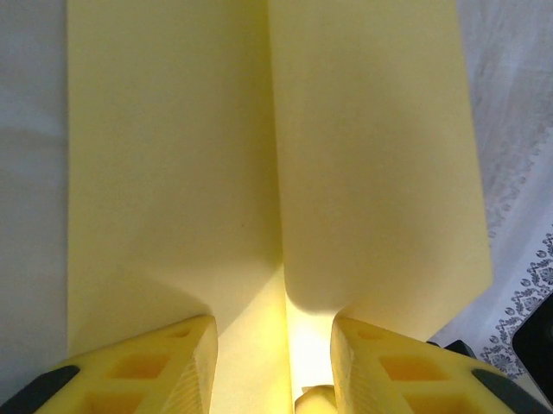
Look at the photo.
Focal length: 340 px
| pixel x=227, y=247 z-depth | 0.088 m. |
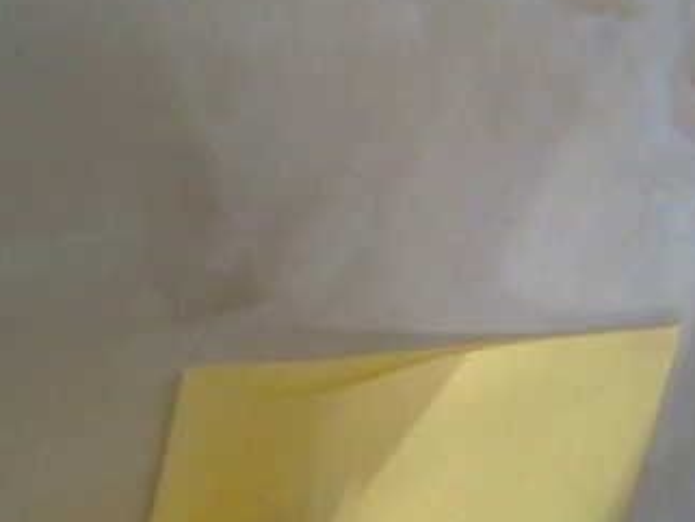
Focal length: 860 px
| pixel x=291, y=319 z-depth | 0.085 m. |
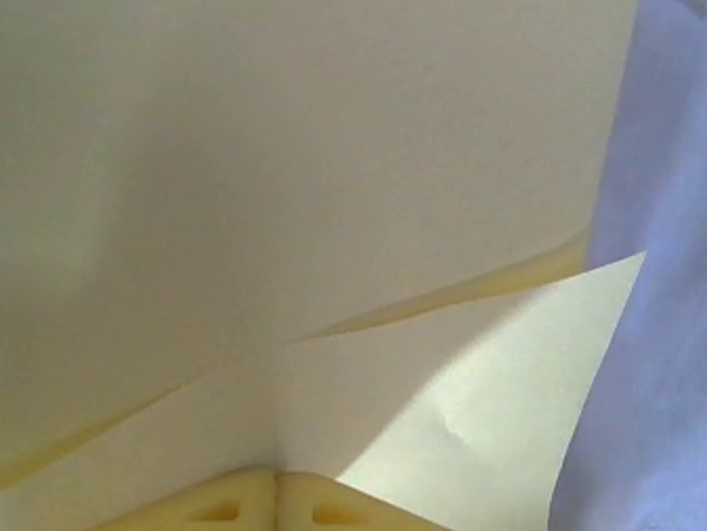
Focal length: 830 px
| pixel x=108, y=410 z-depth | 0.075 m. |
